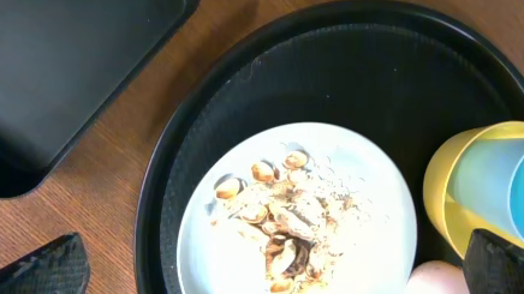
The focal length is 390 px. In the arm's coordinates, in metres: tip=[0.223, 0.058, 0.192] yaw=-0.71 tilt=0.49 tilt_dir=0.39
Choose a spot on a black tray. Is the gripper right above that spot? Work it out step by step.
Black tray: at (373, 66)
Where the gripper would land: (215, 151)
Offset right in the picture ≈ 0.126 m
Offset up in the picture ≈ 0.066 m
Picture right, in the arm's axes = (cos(yaw), sin(yaw)) = (cos(-0.71), sin(-0.71)) = (0.758, -0.652)
Picture up, in the arm's axes = (-sin(yaw), cos(yaw)) = (0.652, 0.758)
Move = offset right × picture right + offset up × picture up = 0.126 × (0.758, -0.652) + 0.066 × (0.652, 0.758) = (0.139, -0.032) m
New position = tip + move = (0.223, 0.058) + (0.139, -0.032) = (0.362, 0.026) m
Length of the move = √(0.139² + (-0.032)²) = 0.143 m
Lined up (within 0.02 m)? 0.143 ≥ 0.02, so no
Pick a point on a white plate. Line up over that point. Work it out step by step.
White plate: at (221, 270)
Where the gripper would land: (215, 151)
Offset right in the picture ≈ 0.004 m
Offset up in the picture ≈ -0.091 m
Picture right, in the arm's axes = (cos(yaw), sin(yaw)) = (cos(-0.71), sin(-0.71)) = (0.758, -0.652)
Picture up, in the arm's axes = (-sin(yaw), cos(yaw)) = (0.652, 0.758)
Move = offset right × picture right + offset up × picture up = 0.004 × (0.758, -0.652) + (-0.091) × (0.652, 0.758) = (-0.056, -0.072) m
New position = tip + move = (0.223, 0.058) + (-0.056, -0.072) = (0.167, -0.014) m
Length of the move = √((-0.056)² + (-0.072)²) = 0.091 m
Lined up before the move (within 0.02 m)? 0.091 ≥ 0.02, so no
